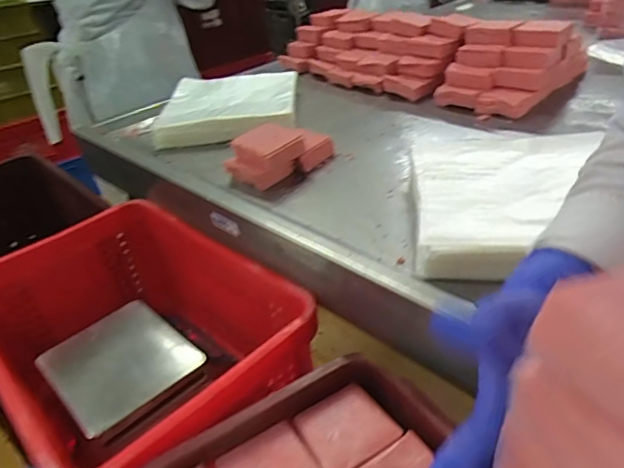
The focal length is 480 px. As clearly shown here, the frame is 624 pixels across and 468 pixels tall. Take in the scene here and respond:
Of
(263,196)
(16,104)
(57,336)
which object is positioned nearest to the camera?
(263,196)

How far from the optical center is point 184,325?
91.6cm

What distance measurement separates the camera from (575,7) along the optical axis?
6.376ft

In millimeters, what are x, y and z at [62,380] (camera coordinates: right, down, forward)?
(-377, 221, 720)

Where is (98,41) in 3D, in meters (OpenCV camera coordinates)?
(-0.598, -0.539, 1.337)

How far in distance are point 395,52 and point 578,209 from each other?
37.71 inches

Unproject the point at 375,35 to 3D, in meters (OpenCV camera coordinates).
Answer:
(0.170, -0.533, 1.280)

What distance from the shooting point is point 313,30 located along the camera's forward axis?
54.24 inches

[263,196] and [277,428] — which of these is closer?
[277,428]

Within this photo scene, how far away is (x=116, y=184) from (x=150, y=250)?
0.234 m

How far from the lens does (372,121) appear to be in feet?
3.407

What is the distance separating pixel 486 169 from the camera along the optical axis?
2.290 ft

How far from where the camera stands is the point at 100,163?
1.048 m

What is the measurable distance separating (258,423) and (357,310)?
20.3cm

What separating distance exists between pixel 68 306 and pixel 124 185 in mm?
284

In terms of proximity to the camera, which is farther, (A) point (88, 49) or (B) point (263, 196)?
(A) point (88, 49)

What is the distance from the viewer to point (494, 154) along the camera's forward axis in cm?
73.6

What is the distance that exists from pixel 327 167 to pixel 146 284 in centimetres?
47.0

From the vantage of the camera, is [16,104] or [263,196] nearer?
[263,196]

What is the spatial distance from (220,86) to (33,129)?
1539mm

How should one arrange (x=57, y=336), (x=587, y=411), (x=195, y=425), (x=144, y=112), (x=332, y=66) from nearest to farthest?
1. (x=587, y=411)
2. (x=195, y=425)
3. (x=57, y=336)
4. (x=144, y=112)
5. (x=332, y=66)

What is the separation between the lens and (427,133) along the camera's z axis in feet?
3.065

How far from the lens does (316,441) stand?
1.725 ft
